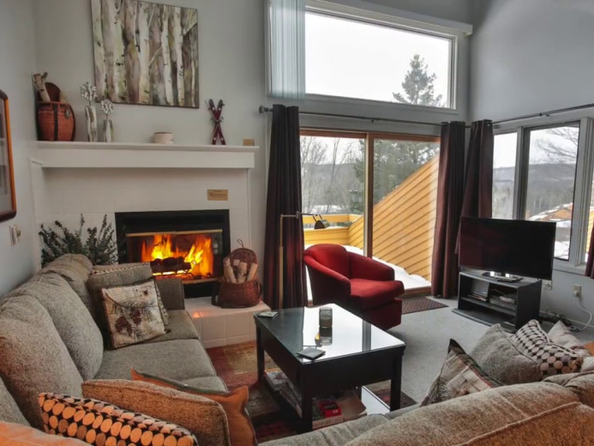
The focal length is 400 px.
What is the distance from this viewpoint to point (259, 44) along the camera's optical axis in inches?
152

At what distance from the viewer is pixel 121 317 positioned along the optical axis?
2.31 meters

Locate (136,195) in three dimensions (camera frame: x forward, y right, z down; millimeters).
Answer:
(3547, -1404, -237)

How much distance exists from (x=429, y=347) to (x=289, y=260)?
4.90 ft

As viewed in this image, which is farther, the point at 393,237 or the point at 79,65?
the point at 393,237

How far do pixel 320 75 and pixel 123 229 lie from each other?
2498mm

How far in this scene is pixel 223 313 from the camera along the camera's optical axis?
3321 millimetres

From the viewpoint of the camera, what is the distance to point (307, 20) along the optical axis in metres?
4.14

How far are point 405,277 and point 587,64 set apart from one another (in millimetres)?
2857

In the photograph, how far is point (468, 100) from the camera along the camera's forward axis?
4890mm

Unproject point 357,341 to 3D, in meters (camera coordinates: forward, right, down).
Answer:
(2.23, 0.35, 0.67)

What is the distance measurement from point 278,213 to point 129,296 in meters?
1.77

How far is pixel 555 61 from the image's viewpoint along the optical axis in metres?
3.87

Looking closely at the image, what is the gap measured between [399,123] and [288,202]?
1.72 meters

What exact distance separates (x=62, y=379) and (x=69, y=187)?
2.37 m

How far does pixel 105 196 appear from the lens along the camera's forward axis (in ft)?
11.3

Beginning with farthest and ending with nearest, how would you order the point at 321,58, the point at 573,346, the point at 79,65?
the point at 321,58 > the point at 79,65 > the point at 573,346

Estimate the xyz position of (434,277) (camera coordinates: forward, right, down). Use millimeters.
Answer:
(4779, 1673, 664)

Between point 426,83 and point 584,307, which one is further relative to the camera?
point 426,83

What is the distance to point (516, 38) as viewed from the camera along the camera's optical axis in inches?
168

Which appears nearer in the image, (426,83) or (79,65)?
(79,65)

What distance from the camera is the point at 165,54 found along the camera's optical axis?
355cm

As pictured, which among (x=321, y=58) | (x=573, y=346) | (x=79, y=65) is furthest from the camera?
(x=321, y=58)
